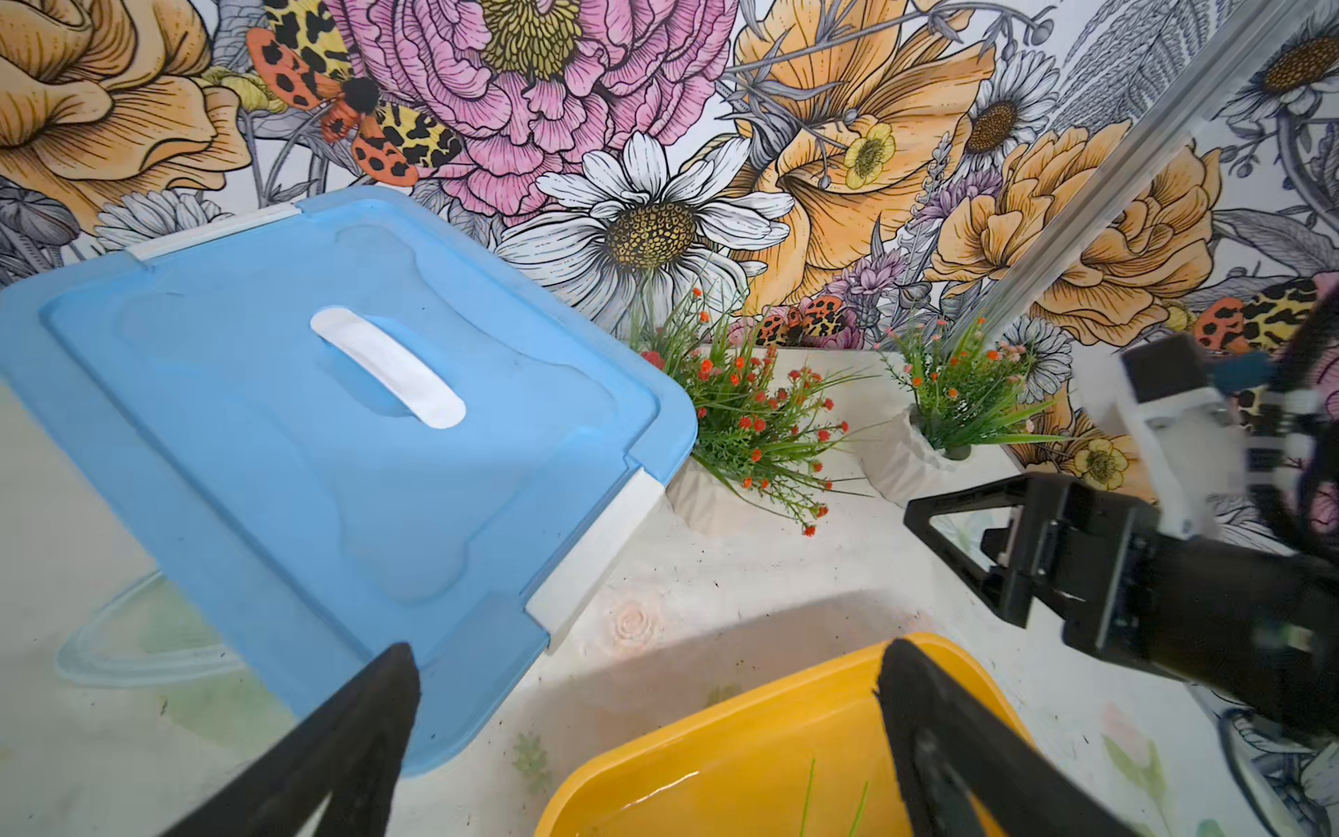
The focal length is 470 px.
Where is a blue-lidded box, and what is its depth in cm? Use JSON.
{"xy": [379, 448], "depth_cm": 24.0}
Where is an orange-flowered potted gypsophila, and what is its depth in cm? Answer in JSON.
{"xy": [769, 428], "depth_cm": 36.9}
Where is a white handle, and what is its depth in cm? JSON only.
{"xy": [369, 347], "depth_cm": 27.3}
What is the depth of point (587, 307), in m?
0.589
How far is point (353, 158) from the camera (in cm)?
42.2
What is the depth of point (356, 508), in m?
0.219
